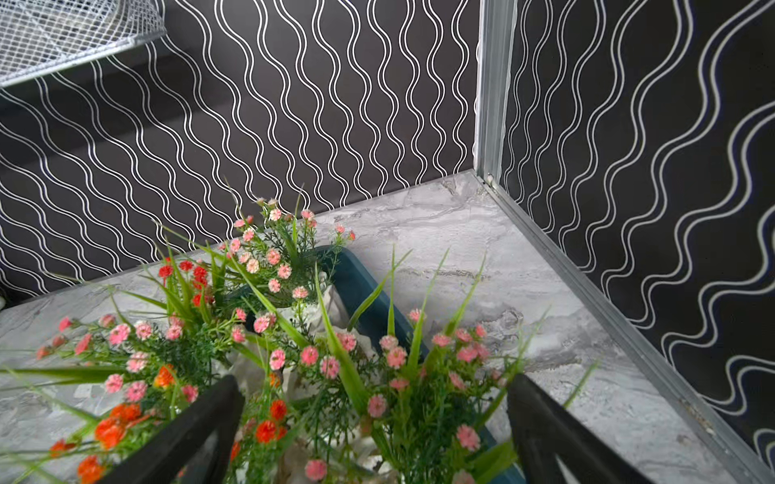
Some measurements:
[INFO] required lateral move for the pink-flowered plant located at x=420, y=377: Right
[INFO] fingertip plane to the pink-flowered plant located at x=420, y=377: 3.8 centimeters
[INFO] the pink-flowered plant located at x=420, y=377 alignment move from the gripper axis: Right by 2.3 centimeters and down by 4.1 centimeters
